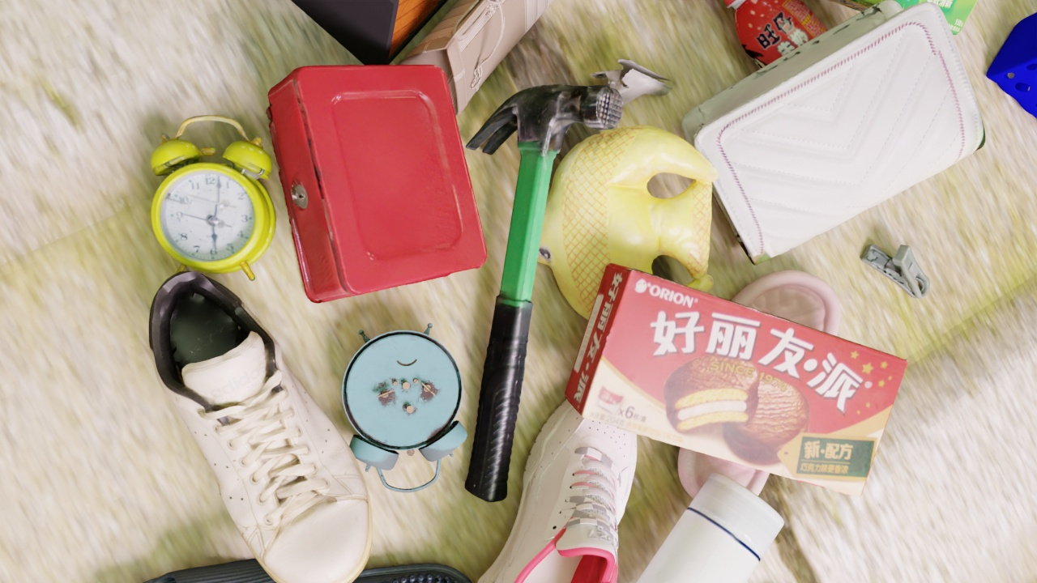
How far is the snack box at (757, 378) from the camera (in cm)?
56.5
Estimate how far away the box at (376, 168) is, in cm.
53.7
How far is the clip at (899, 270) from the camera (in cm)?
69.1
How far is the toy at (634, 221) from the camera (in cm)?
59.3
